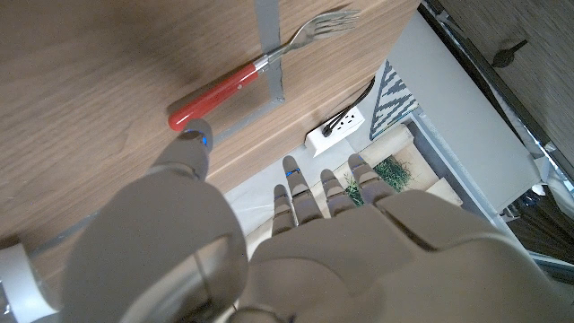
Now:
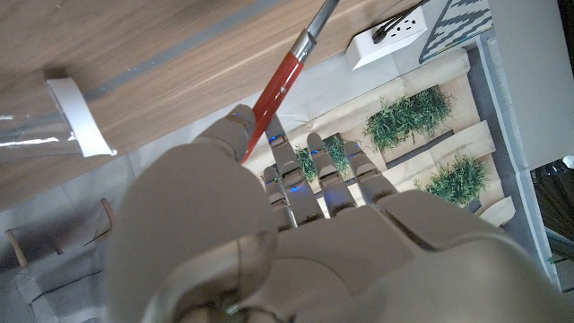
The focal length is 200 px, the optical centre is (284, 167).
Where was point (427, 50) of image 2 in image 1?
[374, 129]
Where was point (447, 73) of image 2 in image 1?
[396, 144]
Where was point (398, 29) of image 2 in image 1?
[342, 123]
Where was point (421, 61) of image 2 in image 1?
[371, 138]
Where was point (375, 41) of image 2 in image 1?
[325, 135]
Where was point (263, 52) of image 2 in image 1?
[225, 165]
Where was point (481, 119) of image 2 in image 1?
[439, 177]
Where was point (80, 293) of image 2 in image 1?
out of view
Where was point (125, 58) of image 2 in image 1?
[83, 210]
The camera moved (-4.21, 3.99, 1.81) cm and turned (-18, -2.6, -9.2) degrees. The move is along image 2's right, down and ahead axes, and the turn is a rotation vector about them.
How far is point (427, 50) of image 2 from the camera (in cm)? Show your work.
In image 1: (374, 129)
Lens distortion: small, but non-square pixels can throw off triangulation
Depth ≈ 49.1 cm
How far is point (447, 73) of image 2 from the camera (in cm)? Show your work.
In image 1: (396, 144)
Lens distortion: small, but non-square pixels can throw off triangulation
Depth ≈ 50.0 cm
